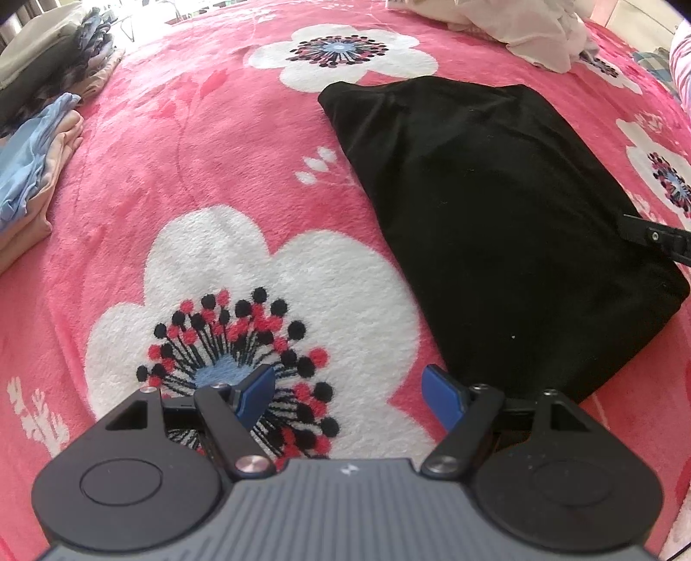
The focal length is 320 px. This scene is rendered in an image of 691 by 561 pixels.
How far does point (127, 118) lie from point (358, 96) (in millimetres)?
302

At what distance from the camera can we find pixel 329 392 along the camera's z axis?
0.161 meters

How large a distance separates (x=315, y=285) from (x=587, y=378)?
0.171 meters

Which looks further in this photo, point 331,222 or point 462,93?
point 462,93

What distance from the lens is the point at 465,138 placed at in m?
0.209

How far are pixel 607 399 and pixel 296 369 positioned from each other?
19.4cm

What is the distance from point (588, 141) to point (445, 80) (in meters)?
0.175

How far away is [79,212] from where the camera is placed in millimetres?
223

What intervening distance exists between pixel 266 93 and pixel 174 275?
217 mm

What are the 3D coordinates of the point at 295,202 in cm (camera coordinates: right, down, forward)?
(-3.6, -6.4, 21.1)

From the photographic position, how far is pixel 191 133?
258mm

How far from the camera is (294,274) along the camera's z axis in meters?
0.189

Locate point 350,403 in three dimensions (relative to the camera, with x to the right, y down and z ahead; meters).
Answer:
(0.001, 0.055, 0.158)

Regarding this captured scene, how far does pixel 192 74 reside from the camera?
1.072ft

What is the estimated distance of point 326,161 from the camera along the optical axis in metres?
0.227

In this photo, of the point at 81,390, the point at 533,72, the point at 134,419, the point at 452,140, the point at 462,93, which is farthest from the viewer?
the point at 533,72

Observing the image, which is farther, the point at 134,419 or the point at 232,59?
the point at 232,59

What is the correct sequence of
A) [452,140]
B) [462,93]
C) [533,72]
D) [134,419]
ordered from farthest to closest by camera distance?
[533,72] → [462,93] → [452,140] → [134,419]

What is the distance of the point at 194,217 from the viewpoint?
21.2 centimetres

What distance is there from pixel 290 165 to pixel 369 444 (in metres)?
0.197

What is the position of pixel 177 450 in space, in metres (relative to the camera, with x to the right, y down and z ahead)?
(-0.039, 0.035, 0.059)

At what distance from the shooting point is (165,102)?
29.8 cm

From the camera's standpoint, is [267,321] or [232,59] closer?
[267,321]
